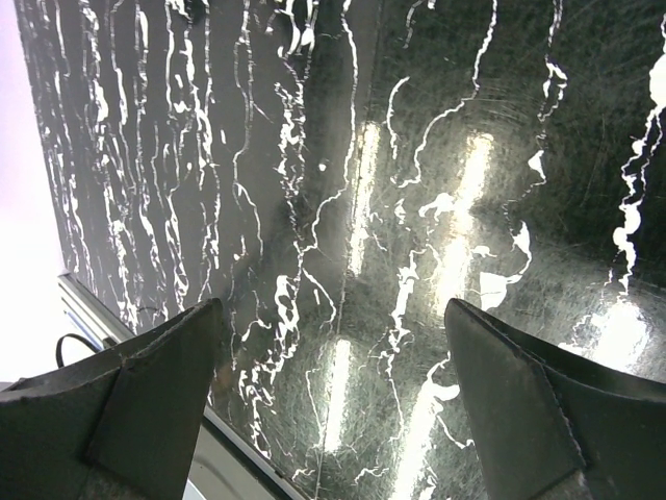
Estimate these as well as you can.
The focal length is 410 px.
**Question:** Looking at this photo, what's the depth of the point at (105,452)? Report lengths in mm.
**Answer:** 75

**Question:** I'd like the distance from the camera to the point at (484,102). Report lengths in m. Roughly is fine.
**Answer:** 0.18

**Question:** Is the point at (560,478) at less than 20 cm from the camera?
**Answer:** Yes.

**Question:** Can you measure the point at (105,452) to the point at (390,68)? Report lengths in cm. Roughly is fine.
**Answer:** 20

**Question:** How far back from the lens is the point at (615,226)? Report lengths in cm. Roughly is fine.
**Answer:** 16

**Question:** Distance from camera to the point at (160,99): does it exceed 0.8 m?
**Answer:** No.

